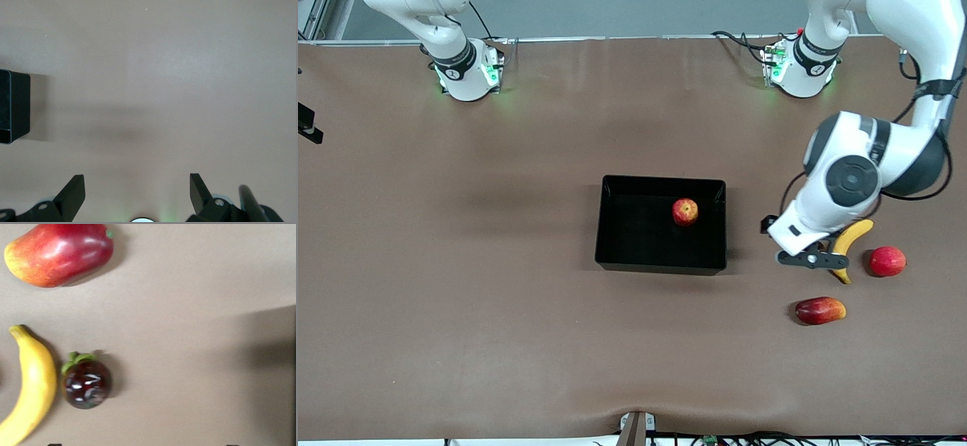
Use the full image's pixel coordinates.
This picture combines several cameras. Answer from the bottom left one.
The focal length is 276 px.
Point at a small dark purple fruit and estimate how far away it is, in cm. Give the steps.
Position in the image: (86, 383)
Opposite edges: (87, 354), (87, 408)
Size in the image = 408 - 354 = 54 px
True size: about 6.5 cm
Depth = focal length * true size / size in the image = 276 * 6.5 / 54 = 33.2 cm
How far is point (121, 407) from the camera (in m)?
0.37
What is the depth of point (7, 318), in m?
0.36
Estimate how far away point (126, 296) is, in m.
0.33
